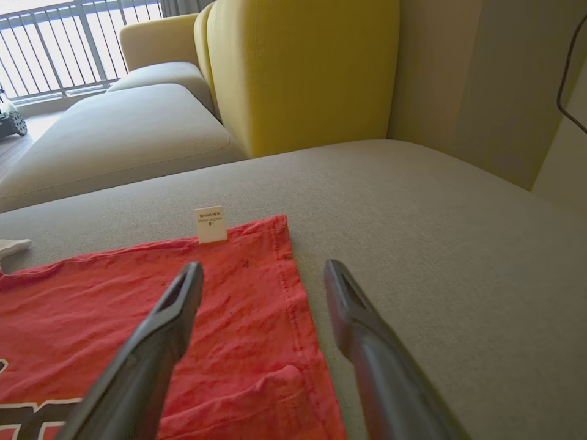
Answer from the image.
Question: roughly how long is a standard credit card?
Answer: About 8.6 cm.

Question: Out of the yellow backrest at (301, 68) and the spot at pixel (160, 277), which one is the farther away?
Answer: the yellow backrest at (301, 68)

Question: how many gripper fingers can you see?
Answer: Two.

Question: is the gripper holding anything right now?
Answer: No, the fingers are open with nothing between them.

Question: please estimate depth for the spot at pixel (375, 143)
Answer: about 21.9 inches

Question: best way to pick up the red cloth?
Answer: Pinch a raised fold or an edge of the fabric and lift slowly so it doesn't slip out.

